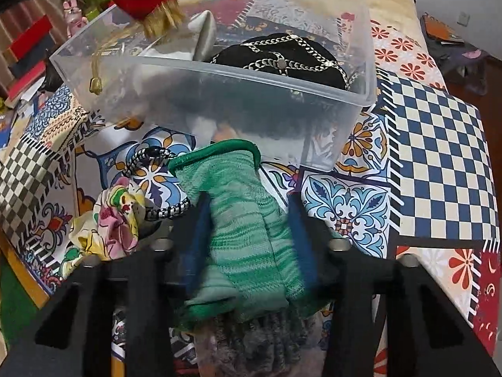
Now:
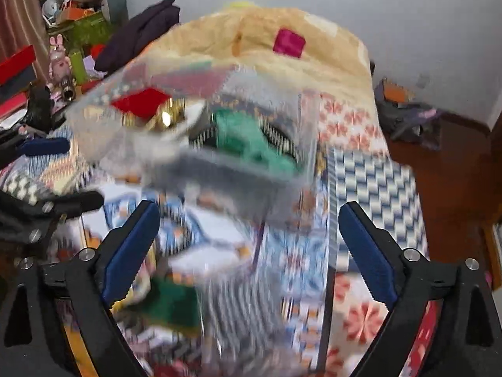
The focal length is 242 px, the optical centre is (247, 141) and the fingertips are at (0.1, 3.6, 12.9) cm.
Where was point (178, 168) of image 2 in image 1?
[186, 99]
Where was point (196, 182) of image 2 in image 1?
[211, 118]
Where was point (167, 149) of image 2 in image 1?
[161, 66]
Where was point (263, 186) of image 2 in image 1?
[299, 114]
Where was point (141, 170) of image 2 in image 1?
[144, 113]
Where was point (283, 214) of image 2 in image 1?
[329, 155]
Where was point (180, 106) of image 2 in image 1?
[187, 22]
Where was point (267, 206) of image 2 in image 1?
[306, 144]
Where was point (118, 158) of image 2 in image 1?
[118, 101]
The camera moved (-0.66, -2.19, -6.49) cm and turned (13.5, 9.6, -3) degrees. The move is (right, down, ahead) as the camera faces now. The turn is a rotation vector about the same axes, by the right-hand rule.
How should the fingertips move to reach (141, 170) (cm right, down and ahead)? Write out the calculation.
Match in image 1: (144, 113)
Lens distortion: small
With the camera's turn undone = (144, 113) rotated by (-13.5, -9.6, 3) degrees = (92, 163)
Shift in x = 92 - 141 = -49 px
Pixels from centre = 92 - 247 = -155 px
Depth = (focal length · move right - pixels from centre · move ahead) / shift = (242 · (-0.66) - (-155) · (-6.49)) / (-49) = (-159.72 - 1005.95) / (-49) = -1165.67 / (-49) = 23.8 cm
Right of the camera ≈ -11.3 cm
Down from the camera ≈ 3.2 cm
From the fingertips = (right, down, depth) - fingertips = (-11.3, 3.2, 23.8) - (0.1, 3.6, 12.9) = (-11.4, -0.4, 10.9) cm
Would closing now pinch that exact spot? no
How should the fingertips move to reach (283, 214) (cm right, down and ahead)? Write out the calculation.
Match in image 1: (329, 155)
Lens distortion: small
With the camera's turn undone = (329, 155) rotated by (-13.5, -9.6, 3) degrees = (286, 216)
Shift in x = 286 - 283 = 3 px, too small to triangulate
Estimated depth ≈ 20.9 cm
Right of the camera ≈ 3.3 cm
Down from the camera ≈ 6.6 cm
From the fingertips = (right, down, depth) - fingertips = (3.3, 6.6, 20.9) - (0.1, 3.6, 12.9) = (3.2, 3.0, 8.0) cm
Would closing now pinch that exact spot? no
